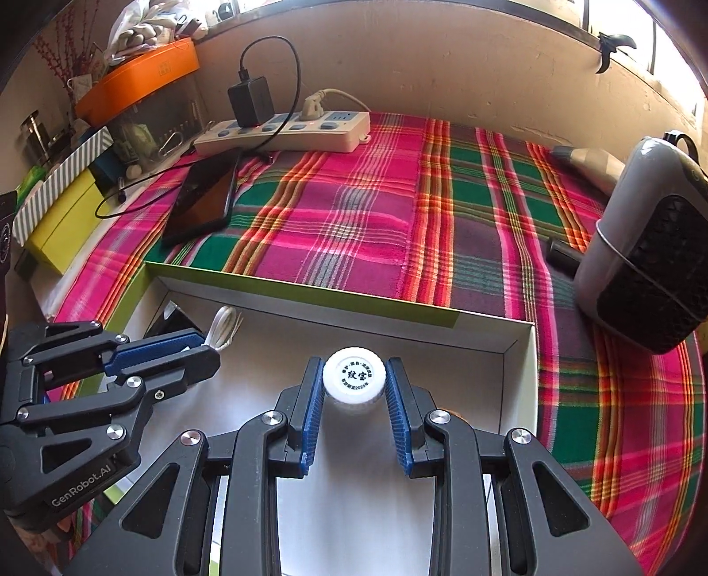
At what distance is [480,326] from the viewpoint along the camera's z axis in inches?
4.54

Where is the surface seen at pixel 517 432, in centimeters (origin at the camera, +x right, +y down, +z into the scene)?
(5.1, 4.2, 6.5)

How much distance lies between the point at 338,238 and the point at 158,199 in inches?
10.44

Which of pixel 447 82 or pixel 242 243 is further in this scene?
pixel 447 82

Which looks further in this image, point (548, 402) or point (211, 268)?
point (211, 268)

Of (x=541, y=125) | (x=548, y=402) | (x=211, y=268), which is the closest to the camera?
(x=548, y=402)

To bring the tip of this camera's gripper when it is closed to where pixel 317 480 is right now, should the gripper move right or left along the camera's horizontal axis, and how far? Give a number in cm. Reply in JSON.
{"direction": "left", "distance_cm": 1.8}

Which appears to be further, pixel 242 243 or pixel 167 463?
pixel 242 243

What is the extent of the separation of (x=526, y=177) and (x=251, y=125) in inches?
13.49

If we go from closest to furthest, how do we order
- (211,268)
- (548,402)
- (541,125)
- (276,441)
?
(276,441) → (548,402) → (211,268) → (541,125)

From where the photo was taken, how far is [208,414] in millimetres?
128

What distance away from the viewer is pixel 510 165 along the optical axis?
24.4 cm

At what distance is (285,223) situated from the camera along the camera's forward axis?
0.206 m

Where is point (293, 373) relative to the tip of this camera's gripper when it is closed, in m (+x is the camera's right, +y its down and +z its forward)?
(-0.033, 0.004, 0.009)

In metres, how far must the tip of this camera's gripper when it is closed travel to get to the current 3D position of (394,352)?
0.024

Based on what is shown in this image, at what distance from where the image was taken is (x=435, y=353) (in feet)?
0.448

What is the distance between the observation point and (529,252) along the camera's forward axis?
0.171 metres

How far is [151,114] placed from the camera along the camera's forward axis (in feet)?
0.961

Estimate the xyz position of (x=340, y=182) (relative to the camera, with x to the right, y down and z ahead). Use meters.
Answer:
(-0.011, -0.104, 0.232)

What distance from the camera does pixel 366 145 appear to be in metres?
0.275

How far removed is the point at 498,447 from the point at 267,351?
0.124 meters

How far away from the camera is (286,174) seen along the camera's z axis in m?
0.246

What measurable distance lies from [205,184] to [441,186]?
24.1cm

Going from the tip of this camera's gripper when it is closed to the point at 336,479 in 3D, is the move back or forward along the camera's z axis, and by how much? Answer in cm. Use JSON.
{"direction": "back", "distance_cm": 2.2}

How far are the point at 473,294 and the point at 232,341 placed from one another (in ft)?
0.492

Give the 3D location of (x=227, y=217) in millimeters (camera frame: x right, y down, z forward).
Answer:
(-109, -69, 213)

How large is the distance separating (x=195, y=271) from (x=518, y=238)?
0.753ft
